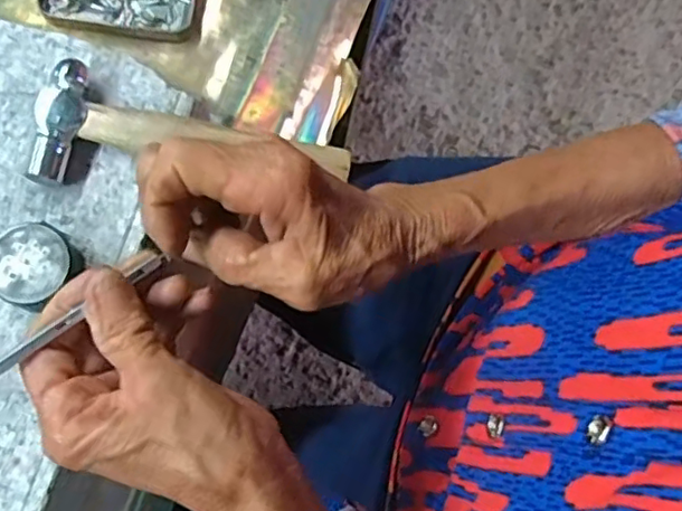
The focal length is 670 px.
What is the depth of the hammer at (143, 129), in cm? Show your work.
Edge pixels: (31, 154), (350, 154)
Actual size across the line of sight ≈ 15.2 cm
Apparent size = 350 - 31 = 319 px
Depth = focal length × actual size / apparent size = 670 × 15.2 / 319 = 31.9 cm
